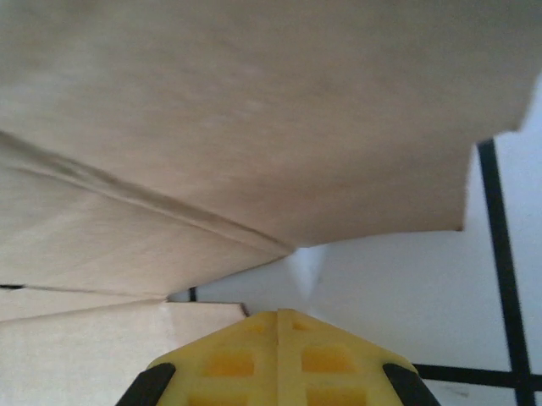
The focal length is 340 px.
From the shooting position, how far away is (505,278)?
8.2 cm

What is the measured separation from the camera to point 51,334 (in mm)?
167

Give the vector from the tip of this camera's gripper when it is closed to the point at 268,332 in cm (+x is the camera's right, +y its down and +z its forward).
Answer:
(-0.3, -0.5, -1.6)

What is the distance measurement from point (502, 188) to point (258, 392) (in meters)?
0.07

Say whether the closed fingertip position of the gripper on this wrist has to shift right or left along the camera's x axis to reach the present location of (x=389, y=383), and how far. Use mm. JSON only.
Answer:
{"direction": "right", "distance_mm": 18}

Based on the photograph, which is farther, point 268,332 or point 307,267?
point 307,267

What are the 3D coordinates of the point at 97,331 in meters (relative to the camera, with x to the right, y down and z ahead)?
(-0.079, 0.057, 0.152)

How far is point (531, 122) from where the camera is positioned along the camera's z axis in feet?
0.26

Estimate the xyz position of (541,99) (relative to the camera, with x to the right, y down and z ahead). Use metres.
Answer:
(0.065, -0.026, 0.080)

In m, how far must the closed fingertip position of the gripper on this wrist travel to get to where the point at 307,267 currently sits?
0.02

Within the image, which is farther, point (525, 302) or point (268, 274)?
point (268, 274)

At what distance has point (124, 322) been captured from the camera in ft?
0.47

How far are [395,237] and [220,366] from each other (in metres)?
0.06

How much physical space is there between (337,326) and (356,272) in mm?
18

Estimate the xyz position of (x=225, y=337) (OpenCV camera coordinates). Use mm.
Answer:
(-10, 29, 74)

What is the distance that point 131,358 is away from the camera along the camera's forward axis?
0.14 meters

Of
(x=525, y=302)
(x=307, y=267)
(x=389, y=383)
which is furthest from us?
(x=307, y=267)

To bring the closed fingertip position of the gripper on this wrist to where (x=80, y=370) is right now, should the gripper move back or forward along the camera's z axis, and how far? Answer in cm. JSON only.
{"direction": "forward", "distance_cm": 6.4}

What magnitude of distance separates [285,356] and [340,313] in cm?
4.0

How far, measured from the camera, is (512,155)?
3.23 inches

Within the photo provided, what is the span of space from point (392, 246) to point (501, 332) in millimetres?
33

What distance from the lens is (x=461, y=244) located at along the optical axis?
0.09 meters

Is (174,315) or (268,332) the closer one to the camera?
(268,332)

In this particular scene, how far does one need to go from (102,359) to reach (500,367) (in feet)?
0.50

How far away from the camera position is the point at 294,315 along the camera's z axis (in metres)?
0.09

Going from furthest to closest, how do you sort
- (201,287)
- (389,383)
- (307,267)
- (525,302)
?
(201,287) → (307,267) → (525,302) → (389,383)

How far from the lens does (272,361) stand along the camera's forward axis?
6.4 cm
